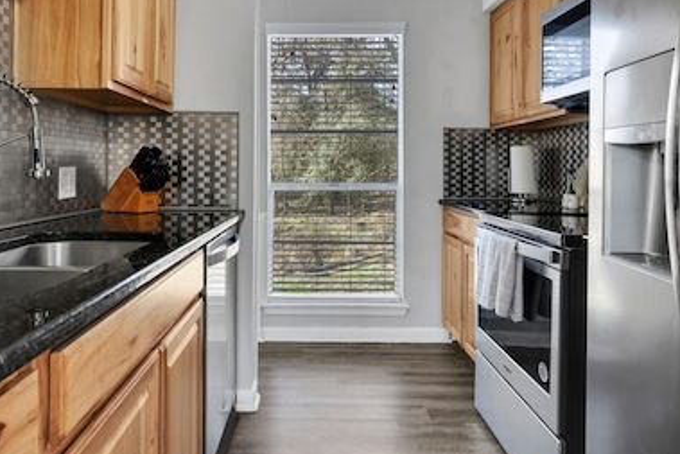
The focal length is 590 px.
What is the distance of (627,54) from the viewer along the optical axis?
1.23m

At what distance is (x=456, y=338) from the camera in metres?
3.71

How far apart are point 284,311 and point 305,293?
0.19m

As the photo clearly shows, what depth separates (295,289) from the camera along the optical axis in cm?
405

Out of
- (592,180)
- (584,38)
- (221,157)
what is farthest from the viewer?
(221,157)

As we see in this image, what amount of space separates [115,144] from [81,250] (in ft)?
3.78

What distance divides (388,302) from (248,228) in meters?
1.49

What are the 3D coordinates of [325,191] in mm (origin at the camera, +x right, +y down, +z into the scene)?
(-103, -251, 4013)

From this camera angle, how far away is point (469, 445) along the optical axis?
2.51m

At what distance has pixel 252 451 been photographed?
2.41 meters

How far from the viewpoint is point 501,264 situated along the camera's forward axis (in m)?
2.37

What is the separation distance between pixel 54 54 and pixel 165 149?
87cm

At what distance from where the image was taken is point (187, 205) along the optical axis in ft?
9.32

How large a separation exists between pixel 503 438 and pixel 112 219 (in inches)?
69.6

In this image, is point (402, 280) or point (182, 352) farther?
point (402, 280)

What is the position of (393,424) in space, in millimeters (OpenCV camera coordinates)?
(230, 856, 2691)

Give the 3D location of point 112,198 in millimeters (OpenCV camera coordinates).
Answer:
(-1015, -130, 2573)

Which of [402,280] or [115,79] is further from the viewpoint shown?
[402,280]

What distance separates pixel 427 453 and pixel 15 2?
228 cm

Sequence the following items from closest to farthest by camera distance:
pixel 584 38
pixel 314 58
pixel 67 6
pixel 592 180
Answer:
pixel 592 180, pixel 67 6, pixel 584 38, pixel 314 58

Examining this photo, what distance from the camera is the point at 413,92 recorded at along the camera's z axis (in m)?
3.90

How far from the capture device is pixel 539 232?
212cm

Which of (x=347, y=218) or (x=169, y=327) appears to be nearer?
(x=169, y=327)
